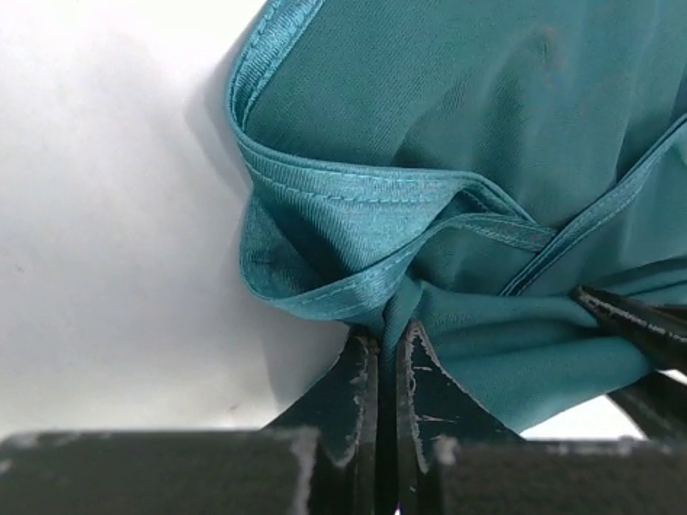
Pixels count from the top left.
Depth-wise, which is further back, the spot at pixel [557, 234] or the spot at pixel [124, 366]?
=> the spot at pixel [557, 234]
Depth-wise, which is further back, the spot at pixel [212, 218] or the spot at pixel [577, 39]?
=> the spot at pixel [577, 39]
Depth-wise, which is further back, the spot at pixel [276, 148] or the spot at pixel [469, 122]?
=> the spot at pixel [469, 122]
